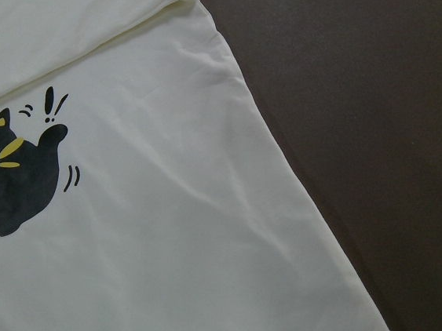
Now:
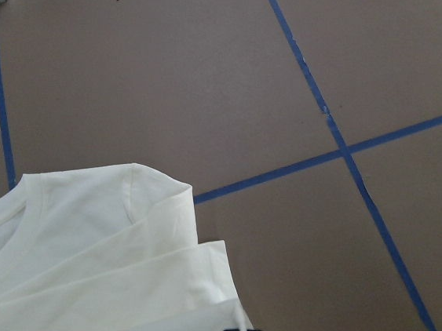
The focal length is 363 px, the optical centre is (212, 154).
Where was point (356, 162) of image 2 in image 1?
out of view
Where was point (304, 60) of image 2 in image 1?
out of view
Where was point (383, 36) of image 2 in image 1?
out of view
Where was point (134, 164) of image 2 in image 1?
out of view
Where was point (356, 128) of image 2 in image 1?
out of view
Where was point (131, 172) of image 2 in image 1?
out of view
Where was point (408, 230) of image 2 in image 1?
out of view
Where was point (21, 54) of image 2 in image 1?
out of view
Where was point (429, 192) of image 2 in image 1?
out of view
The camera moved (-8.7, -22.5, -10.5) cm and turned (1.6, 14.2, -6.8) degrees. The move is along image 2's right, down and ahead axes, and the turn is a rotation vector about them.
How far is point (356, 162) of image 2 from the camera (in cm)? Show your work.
Match in image 1: out of view, so can't triangulate
Depth: about 43.2 cm
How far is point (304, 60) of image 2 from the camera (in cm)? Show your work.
Match in image 1: out of view, so can't triangulate
Depth: about 48.5 cm
